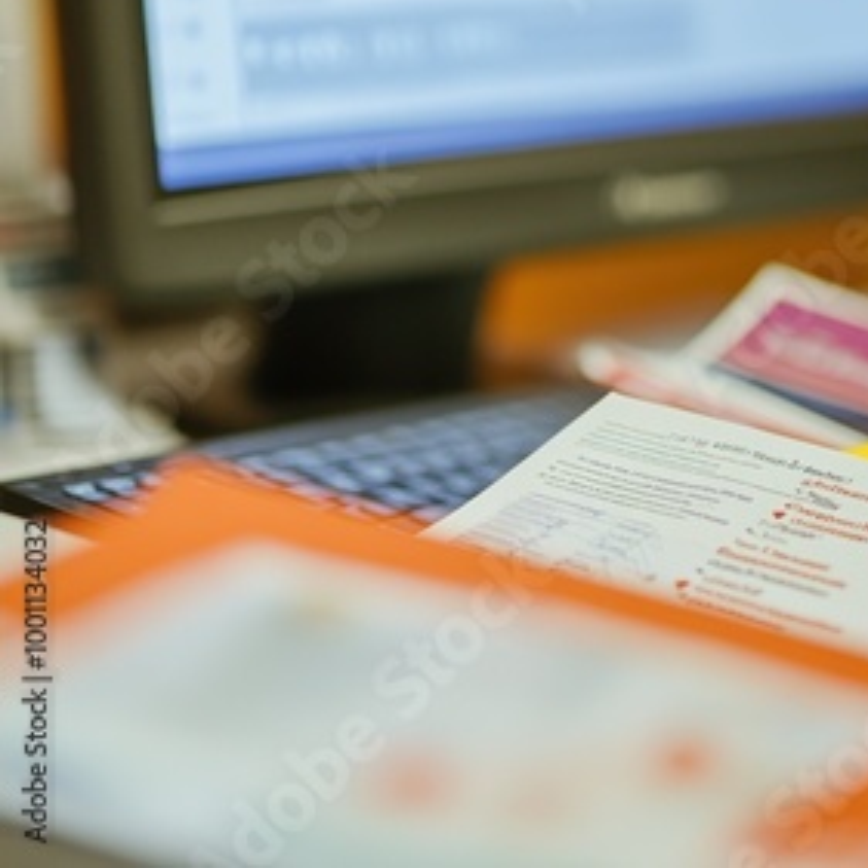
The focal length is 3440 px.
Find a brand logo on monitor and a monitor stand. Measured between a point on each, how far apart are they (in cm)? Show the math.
Brand logo on monitor: at (668, 196), depth ~ 141.7 cm
Monitor stand: at (372, 344), depth ~ 142.3 cm
Offset in the image plane ~ 13.7 cm
Depth offset = 142.3 - 141.7 = 0.6 cm
Total distance = sqrt(offset in the image plane**2 + depth offset**2) = sqrt(13.7**2 + 0.6**2) = 13.7 cm
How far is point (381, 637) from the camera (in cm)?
92.2
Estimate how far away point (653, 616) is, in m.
0.93
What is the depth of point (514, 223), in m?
1.37
